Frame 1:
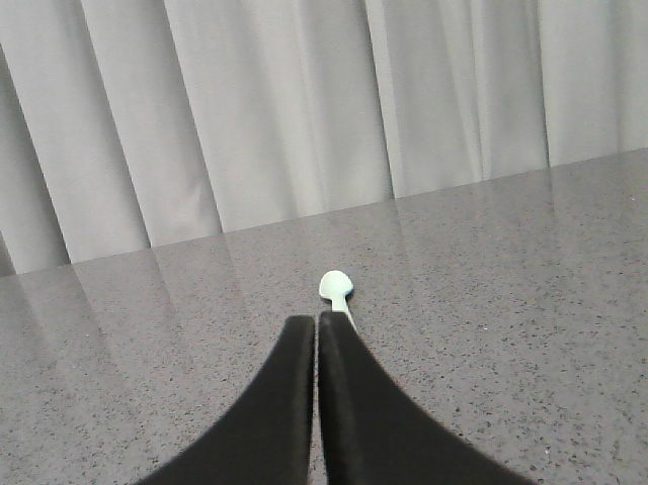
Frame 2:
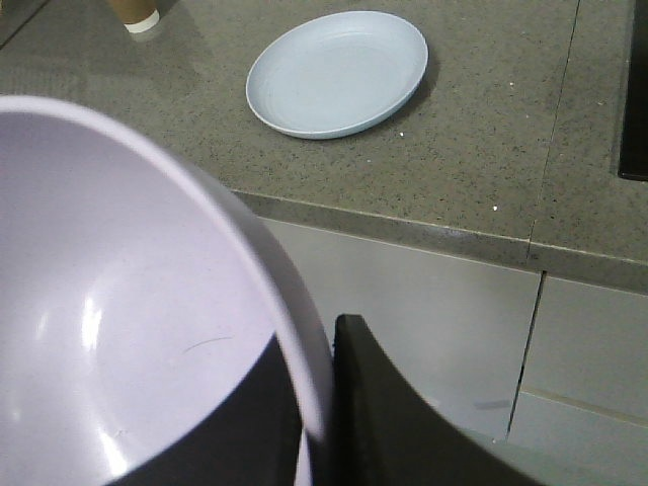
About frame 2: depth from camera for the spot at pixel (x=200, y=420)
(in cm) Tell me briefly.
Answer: Roughly 14.1 centimeters.
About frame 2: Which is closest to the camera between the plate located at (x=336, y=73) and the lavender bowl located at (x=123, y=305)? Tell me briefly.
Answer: Closer: the lavender bowl
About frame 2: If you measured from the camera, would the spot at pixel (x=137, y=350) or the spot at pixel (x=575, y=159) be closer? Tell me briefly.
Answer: The closer one is the spot at pixel (x=137, y=350).
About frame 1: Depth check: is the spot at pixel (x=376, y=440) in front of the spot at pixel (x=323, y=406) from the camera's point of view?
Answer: Yes.
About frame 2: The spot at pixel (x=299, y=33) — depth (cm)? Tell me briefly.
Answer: Roughly 68.0 centimeters.
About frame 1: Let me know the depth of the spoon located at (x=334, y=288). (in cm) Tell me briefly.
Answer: I'd estimate 47.5 centimeters.
